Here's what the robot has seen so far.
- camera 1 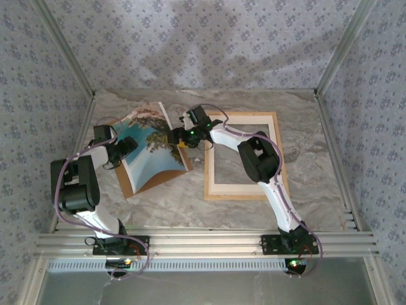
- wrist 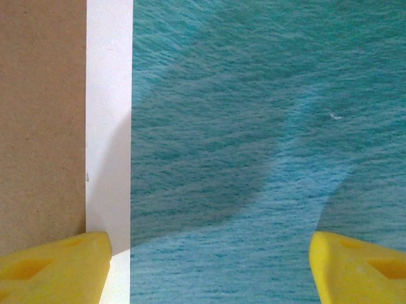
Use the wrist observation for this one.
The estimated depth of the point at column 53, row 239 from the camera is 0.089 m.
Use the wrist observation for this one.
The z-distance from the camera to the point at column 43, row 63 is 0.086 m.
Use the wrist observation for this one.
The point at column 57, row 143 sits 0.087 m from the camera.
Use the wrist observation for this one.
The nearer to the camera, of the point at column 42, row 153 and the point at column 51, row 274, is the point at column 51, row 274.
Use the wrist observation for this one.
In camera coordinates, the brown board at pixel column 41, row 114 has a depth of 0.085 m.
